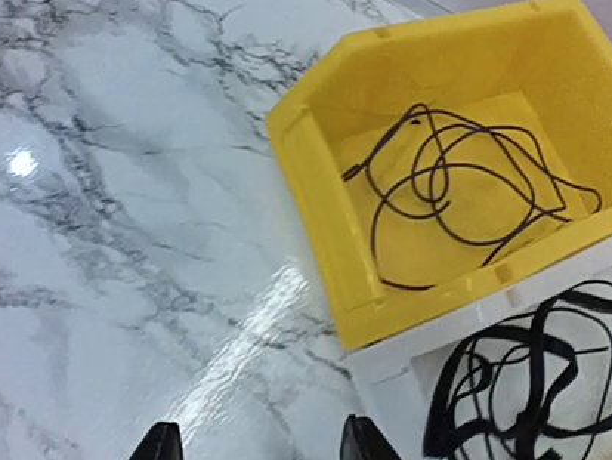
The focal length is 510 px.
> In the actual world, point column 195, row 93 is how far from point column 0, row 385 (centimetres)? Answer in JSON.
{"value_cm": 19.6}
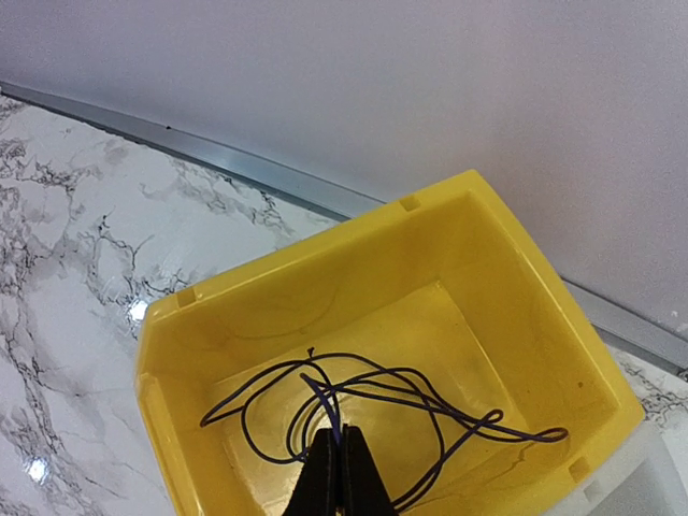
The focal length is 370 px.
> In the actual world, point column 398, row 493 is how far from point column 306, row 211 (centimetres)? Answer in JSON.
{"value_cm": 17.3}
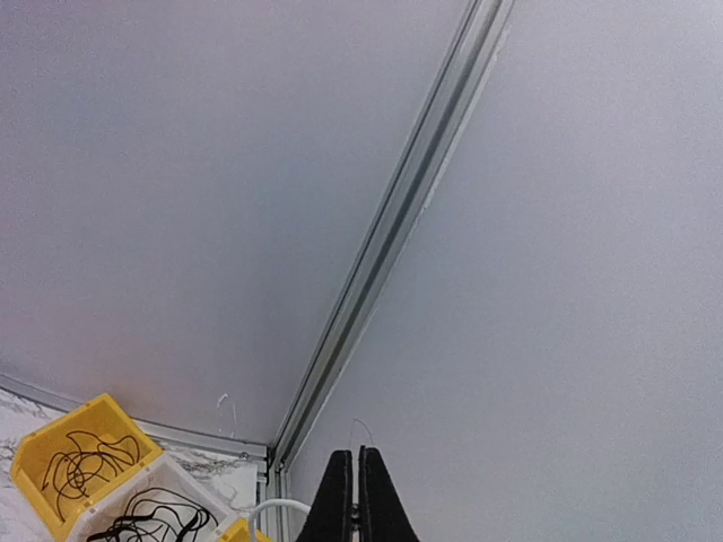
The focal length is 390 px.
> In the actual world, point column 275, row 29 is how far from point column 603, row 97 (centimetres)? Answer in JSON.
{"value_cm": 27.1}
